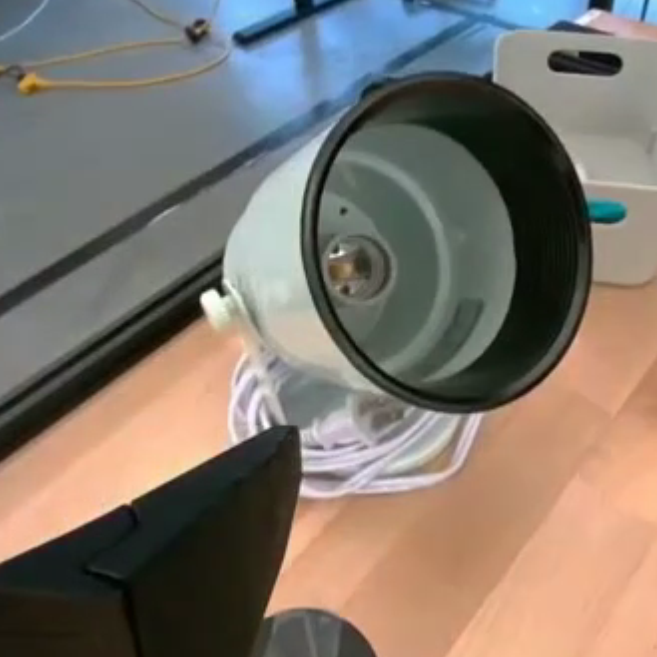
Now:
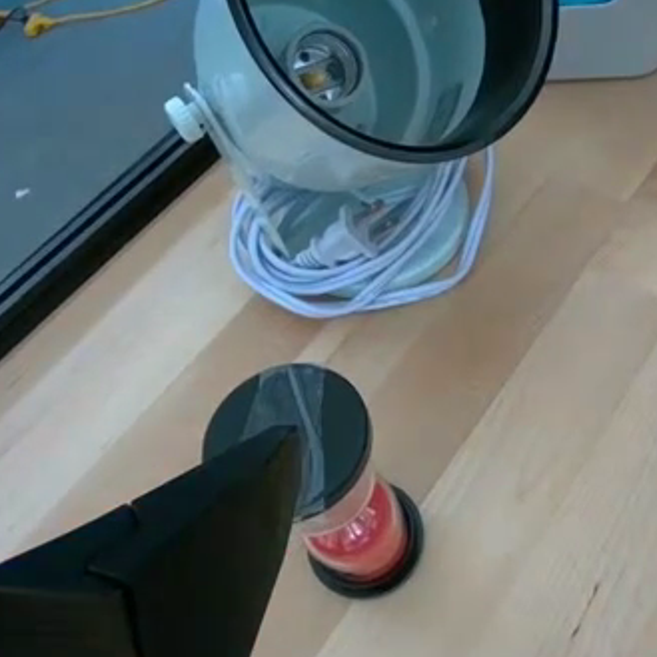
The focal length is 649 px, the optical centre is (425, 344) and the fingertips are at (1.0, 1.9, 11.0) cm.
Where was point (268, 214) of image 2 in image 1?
[272, 383]
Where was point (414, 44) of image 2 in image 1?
[439, 251]
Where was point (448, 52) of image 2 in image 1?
[472, 271]
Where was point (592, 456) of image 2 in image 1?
out of view
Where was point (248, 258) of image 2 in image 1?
[245, 426]
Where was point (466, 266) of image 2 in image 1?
[459, 460]
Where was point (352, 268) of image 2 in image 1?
[349, 453]
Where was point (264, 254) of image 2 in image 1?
[262, 423]
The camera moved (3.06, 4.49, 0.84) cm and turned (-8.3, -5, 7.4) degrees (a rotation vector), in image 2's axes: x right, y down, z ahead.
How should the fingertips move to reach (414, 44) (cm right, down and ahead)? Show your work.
Match in image 1: (439, 251)
Lens distortion: small
With the camera's turn undone = (439, 251) rotated by (8.3, 5, -7.4) degrees = (478, 147)
Parallax in y = 147 − 44 = 103 px
Pixels from centre = 147 − 344 = -197 px
Depth = (focal length × move down − pixels from centre × move ahead) ÷ parallax = (649 × 4.49 − (-197) × 0.84) ÷ 103 = (2914.01 − (-165.48)) ÷ 103 = 3079.49 ÷ 103 = 29.9 cm
Right of the camera = (x − centre x) × depth ÷ focal length = (414 − 425) × 29.9 ÷ 649 = -0.5 cm
Down from the camera = (y − centre y) × depth ÷ focal length = (44 − 344) × 29.9 ÷ 649 = -13.8 cm
Offset = (right, down, depth) − fingertips = (-0.5, -13.8, 29.9) − (1.0, 1.9, 11.0) = (-1.5, -15.7, 18.9) cm
Between the fingers? no
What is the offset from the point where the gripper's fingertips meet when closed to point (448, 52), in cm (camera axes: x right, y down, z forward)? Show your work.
Match in image 1: (472, 271)
Lens distortion: small
With the camera's turn undone = (472, 271) rotated by (8.3, 5, -7.4) degrees = (515, 163)
Parallax in y = 163 − 52 = 111 px
Pixels from centre = 163 − 344 = -181 px
Depth = (focal length × move down − pixels from centre × move ahead) ÷ parallax = (649 × 4.49 − (-181) × 0.84) ÷ 111 = (2914.01 − (-152.04)) ÷ 111 = 3066.05 ÷ 111 = 27.6 cm
Right of the camera = (x − centre x) × depth ÷ focal length = (448 − 425) × 27.6 ÷ 649 = 1.0 cm
Down from the camera = (y − centre y) × depth ÷ focal length = (52 − 344) × 27.6 ÷ 649 = -12.4 cm
Offset = (right, down, depth) − fingertips = (1.0, -12.4, 27.6) − (1.0, 1.9, 11.0) = (0.0, -14.3, 16.6) cm
Between the fingers? no
